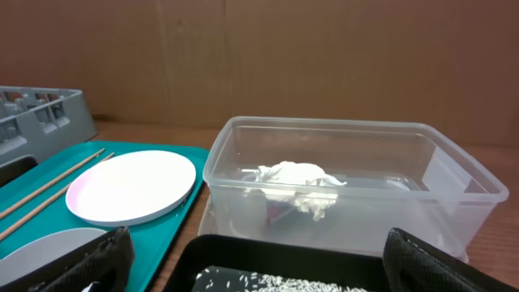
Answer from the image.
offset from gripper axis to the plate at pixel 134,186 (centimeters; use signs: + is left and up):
(20, -17)
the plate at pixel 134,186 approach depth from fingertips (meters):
0.28
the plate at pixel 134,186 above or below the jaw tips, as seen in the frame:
above
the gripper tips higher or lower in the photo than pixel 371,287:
higher
